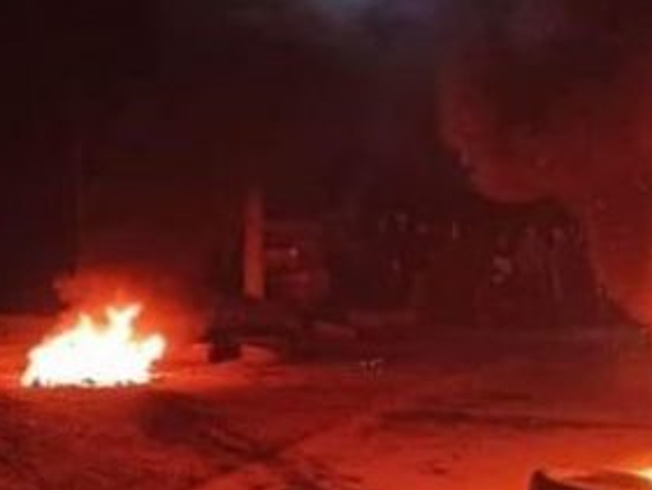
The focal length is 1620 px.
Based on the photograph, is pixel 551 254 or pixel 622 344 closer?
pixel 622 344

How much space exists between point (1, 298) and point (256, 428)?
7443mm

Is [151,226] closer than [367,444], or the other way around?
[367,444]

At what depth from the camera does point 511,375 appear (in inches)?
708

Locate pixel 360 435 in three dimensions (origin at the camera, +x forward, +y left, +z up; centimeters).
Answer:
(1325, -28, -156)

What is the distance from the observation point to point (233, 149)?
21604mm

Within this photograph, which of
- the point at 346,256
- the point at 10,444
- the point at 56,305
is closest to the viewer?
the point at 10,444

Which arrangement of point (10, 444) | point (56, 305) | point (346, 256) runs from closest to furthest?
point (10, 444) < point (56, 305) < point (346, 256)

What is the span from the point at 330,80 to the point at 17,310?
4767 millimetres

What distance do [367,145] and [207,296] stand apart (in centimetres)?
324

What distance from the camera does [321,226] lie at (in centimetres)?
2532

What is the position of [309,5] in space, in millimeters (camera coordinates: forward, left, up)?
(16416, 171, 2399)

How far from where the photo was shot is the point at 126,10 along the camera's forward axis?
19.4m

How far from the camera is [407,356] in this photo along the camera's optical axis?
19.4 m

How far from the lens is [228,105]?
20.6 meters

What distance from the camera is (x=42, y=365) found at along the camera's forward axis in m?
15.2

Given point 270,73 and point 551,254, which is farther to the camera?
point 551,254

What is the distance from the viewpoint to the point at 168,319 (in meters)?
18.1

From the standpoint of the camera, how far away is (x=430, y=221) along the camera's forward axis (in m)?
27.1

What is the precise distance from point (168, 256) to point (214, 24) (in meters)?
3.14

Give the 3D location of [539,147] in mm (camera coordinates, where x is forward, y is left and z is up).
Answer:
(11716, -1513, 690)

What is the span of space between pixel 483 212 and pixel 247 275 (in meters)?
6.72

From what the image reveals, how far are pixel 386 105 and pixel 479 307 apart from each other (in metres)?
6.72
